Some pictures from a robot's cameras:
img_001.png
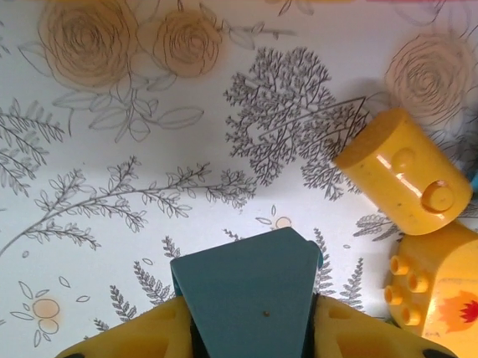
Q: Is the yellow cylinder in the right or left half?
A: right
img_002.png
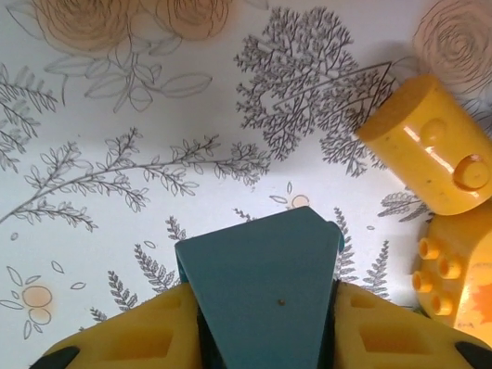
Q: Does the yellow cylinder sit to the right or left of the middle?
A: right
